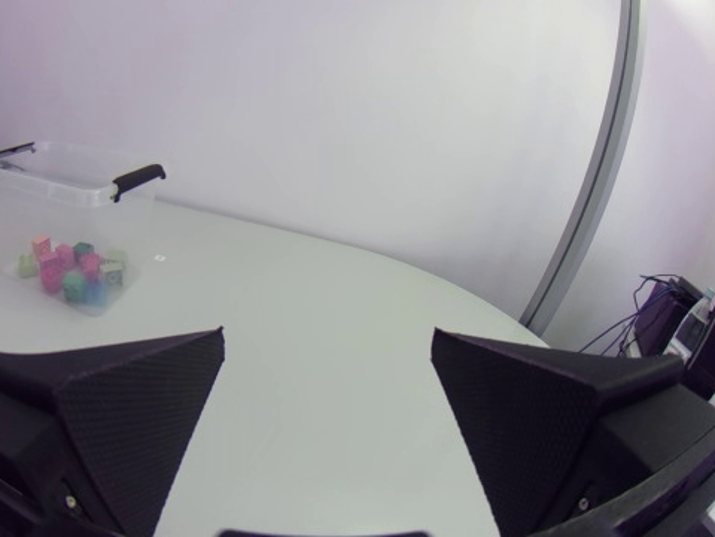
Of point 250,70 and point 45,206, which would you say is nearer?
point 45,206

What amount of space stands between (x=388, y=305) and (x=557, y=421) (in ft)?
1.858

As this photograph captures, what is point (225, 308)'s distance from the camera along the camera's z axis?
1.505 ft

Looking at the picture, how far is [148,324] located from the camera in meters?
0.372

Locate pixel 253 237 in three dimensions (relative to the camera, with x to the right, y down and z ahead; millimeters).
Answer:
(-220, -64, 697)

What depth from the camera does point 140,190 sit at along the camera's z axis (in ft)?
1.188

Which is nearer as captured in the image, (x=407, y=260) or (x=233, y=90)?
(x=233, y=90)

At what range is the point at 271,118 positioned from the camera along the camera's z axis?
68.0cm

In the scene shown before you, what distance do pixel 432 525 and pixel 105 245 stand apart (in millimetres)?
461

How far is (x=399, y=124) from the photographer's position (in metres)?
0.710

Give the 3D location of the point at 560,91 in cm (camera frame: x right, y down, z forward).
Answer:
(54.5, -44.9, 68.4)

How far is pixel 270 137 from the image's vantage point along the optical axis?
70.0 cm

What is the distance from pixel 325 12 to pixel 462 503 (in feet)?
2.844

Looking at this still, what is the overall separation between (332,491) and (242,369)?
0.178m

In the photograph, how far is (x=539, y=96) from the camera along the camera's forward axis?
69.0 cm

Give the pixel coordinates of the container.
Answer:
(18,187)

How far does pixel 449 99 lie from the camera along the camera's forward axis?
2.261 feet
